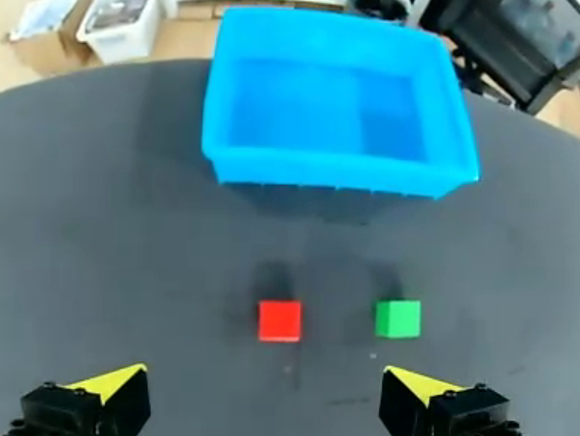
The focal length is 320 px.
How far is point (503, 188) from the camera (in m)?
0.302
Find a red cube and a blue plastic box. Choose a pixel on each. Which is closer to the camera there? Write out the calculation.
Red cube: at (279, 317), depth ≈ 24.2 cm
Blue plastic box: at (323, 99), depth ≈ 30.3 cm
Compare the depths: 24.2 < 30.3
Answer: red cube
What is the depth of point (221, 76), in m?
0.231
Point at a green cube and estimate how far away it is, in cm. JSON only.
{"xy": [398, 317], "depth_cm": 24.5}
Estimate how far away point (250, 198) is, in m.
0.284
